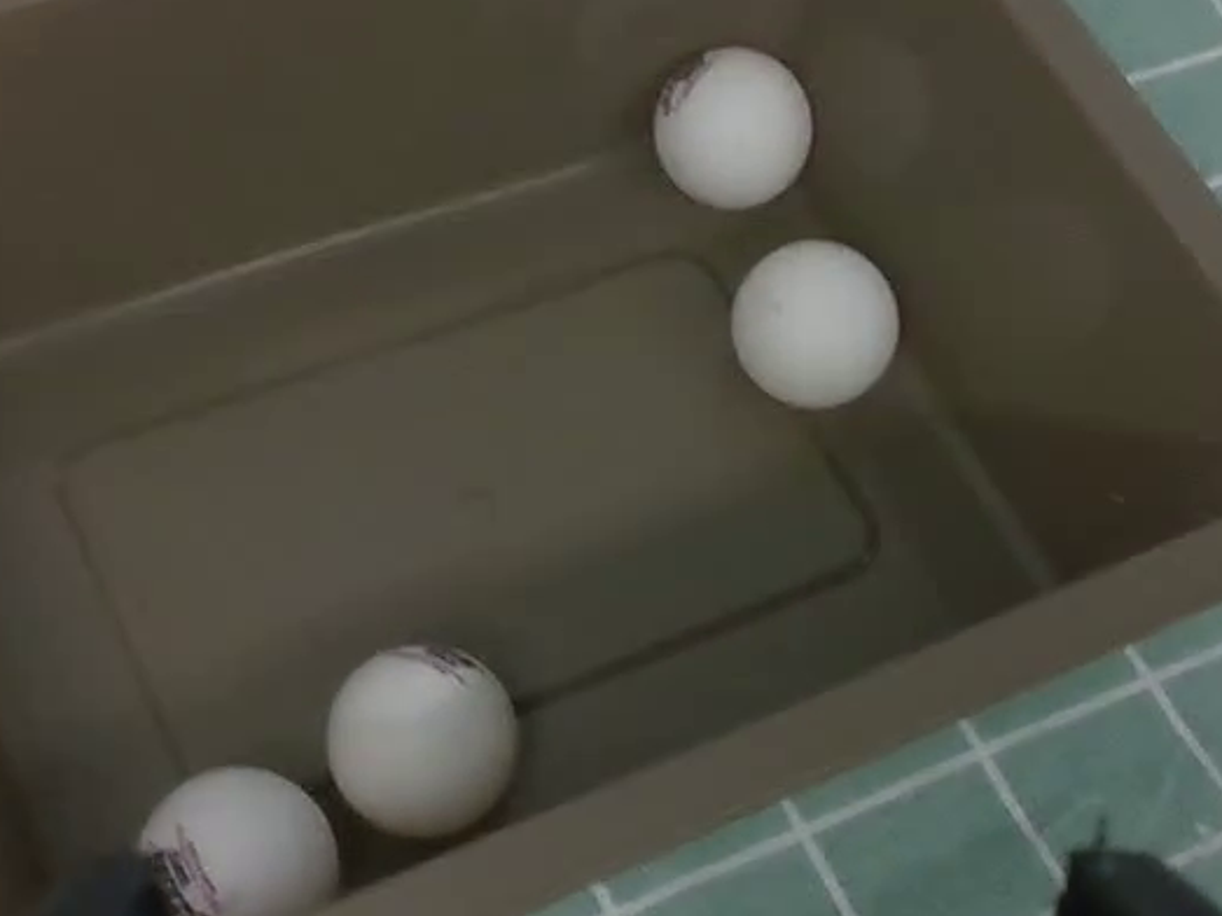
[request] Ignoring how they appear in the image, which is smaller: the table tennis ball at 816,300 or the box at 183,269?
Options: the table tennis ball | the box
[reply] the table tennis ball
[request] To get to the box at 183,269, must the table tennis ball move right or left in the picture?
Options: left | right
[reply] left
